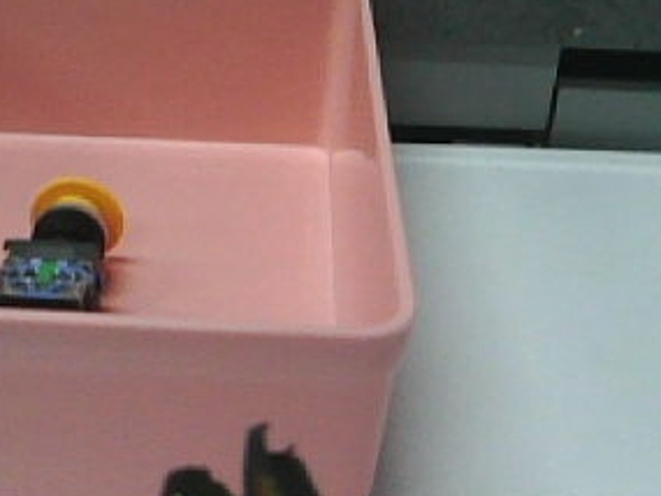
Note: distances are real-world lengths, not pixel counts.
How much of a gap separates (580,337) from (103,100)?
0.260 meters

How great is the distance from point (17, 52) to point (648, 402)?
0.332m

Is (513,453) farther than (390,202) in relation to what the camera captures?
Yes

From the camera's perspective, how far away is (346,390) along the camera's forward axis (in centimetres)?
28.1

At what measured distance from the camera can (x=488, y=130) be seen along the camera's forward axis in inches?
24.22

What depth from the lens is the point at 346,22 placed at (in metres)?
0.534

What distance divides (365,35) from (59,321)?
220mm

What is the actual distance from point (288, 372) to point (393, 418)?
0.450 ft

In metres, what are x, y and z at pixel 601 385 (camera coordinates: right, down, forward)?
(0.099, 0.051, 0.433)

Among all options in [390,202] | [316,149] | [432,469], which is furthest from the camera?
[316,149]

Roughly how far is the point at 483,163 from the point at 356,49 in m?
0.131

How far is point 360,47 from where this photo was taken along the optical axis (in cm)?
45.3

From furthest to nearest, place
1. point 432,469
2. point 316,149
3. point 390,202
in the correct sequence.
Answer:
point 316,149 > point 432,469 > point 390,202

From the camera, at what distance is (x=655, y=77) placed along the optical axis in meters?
0.607

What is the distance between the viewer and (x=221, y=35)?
0.550 m

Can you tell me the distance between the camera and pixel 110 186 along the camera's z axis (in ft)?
1.754

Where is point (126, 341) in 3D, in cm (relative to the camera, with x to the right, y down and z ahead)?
(-4.9, 2.3, 27.0)

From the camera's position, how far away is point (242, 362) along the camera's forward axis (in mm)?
275

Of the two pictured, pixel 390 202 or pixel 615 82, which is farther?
pixel 615 82

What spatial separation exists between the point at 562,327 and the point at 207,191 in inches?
6.92

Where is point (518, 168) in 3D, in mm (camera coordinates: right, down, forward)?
(93, -40, 582)

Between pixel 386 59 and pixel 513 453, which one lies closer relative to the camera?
pixel 513 453

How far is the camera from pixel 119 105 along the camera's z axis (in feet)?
1.861
